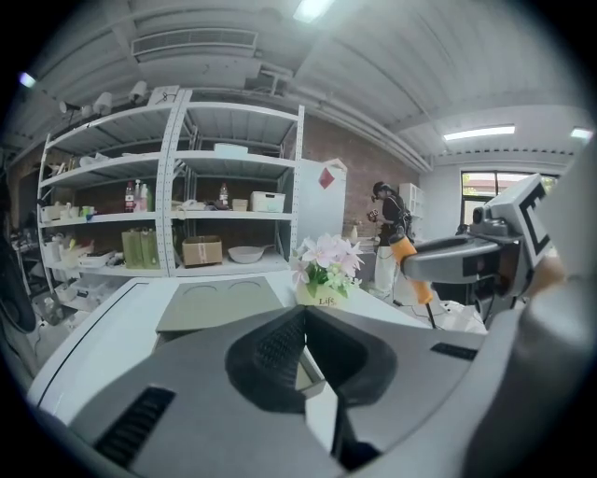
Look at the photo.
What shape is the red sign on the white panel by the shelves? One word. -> Diamond
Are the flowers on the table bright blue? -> No, they're pale pink and white.
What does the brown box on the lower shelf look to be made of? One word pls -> Cardboard
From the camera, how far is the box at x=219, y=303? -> Roughly 0.253 m.
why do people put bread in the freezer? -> Freezing keeps bread from going moldy, so it lasts much longer.
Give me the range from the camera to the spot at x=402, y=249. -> Roughly 0.136 m.
